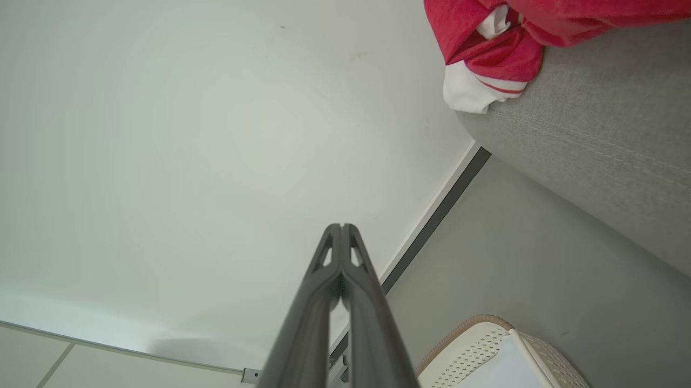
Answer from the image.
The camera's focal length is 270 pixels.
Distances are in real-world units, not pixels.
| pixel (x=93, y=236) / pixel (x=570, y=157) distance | 40.6 in. |
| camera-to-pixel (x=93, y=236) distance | 28.3 in. |
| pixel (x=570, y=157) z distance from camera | 8.2 in. |
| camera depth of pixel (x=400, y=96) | 23.7 in. |
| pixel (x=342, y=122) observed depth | 24.5 in. |
